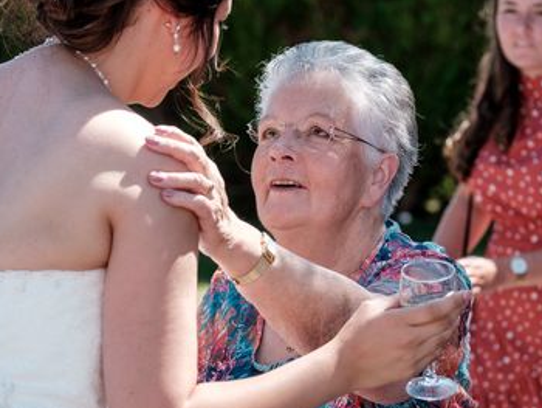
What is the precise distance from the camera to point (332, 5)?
12.5 m

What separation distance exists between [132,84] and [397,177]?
3.40 ft

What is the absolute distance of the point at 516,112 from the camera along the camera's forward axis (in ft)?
18.8

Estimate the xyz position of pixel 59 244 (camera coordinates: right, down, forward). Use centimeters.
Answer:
(-32, 6, 243)

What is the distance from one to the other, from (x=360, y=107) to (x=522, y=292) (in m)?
2.20

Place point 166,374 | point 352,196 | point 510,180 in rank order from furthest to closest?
point 510,180, point 352,196, point 166,374

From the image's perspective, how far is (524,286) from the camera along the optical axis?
539cm

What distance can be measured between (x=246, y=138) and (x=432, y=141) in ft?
4.87

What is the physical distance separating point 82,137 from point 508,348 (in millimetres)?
3300

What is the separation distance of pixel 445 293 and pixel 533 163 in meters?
2.86

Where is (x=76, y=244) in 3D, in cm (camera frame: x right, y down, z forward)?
(-30, 6, 242)

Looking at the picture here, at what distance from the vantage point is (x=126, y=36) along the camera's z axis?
8.53ft

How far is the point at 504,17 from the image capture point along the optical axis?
19.2ft

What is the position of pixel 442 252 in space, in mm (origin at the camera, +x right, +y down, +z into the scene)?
(360, 101, 3343)

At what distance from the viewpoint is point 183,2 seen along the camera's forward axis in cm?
257

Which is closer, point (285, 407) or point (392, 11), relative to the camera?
point (285, 407)

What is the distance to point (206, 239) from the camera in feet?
8.61

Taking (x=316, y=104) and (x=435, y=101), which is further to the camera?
(x=435, y=101)

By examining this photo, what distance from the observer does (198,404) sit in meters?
2.36

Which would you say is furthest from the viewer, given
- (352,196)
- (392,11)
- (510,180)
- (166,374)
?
(392,11)

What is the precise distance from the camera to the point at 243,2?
39.4 feet

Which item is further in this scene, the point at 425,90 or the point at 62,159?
the point at 425,90

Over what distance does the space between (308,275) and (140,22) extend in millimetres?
584
